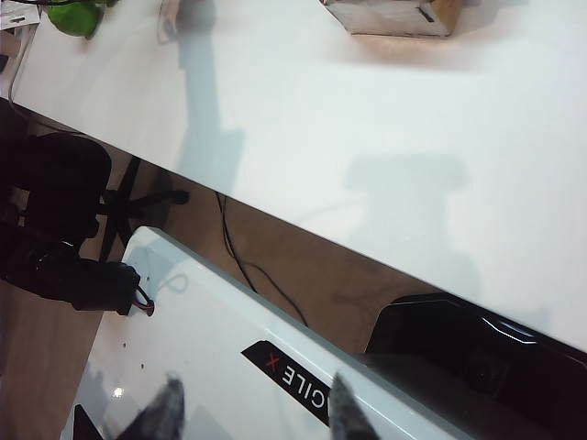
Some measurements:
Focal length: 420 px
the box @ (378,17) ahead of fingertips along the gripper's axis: 295 millimeters
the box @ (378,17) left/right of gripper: Right
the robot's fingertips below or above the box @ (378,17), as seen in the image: Below
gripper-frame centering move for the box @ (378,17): Right 64 millimeters, up 45 millimeters
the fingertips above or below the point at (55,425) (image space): Above
